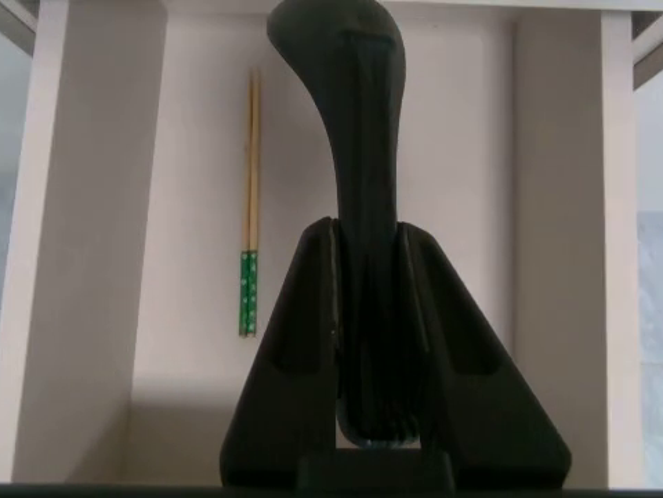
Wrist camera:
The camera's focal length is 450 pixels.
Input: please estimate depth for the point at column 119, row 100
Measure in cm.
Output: About 34.5 cm
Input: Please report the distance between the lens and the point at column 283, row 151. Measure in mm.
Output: About 425 mm
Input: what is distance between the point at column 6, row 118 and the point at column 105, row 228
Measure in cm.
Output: About 19.7 cm
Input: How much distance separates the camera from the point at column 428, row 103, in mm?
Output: About 432 mm
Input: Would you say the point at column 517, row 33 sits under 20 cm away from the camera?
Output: No
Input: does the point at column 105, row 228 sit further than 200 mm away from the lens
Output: Yes
